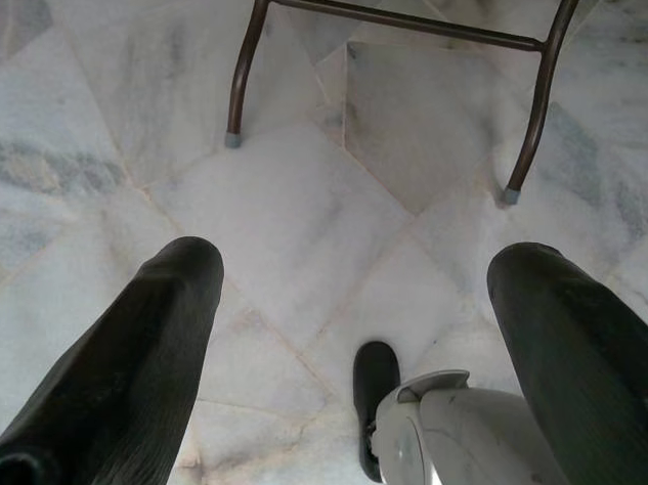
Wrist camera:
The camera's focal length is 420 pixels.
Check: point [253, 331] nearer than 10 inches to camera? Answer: no
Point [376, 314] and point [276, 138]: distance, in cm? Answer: 32.7 centimetres
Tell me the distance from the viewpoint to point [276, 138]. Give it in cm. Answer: 69.0 centimetres
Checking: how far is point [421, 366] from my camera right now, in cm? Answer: 62.1 centimetres
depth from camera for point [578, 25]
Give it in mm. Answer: 741 millimetres
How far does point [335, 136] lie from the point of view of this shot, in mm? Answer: 690 millimetres
